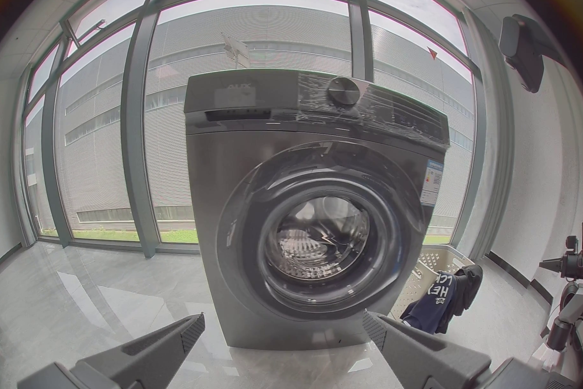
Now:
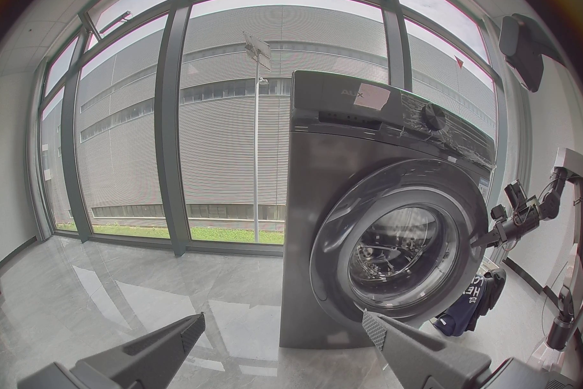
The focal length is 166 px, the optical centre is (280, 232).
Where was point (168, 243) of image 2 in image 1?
[139, 245]
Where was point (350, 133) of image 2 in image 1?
[241, 127]
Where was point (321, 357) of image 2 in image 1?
[269, 358]
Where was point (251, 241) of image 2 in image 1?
hidden
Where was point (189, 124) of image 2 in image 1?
[154, 129]
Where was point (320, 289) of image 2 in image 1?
[238, 288]
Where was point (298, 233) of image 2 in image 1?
[207, 232]
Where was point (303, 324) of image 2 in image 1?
[240, 324]
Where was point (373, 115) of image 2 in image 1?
[263, 103]
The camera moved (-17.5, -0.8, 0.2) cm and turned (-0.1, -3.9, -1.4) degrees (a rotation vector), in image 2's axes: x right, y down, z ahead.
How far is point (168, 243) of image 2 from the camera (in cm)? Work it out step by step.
Match in image 1: (139, 245)
Lens distortion: too large to triangulate
Estimated depth ≈ 123.3 cm
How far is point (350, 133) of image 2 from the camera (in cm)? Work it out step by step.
Match in image 1: (241, 127)
Lens distortion: too large to triangulate
Estimated depth ≈ 26.5 cm
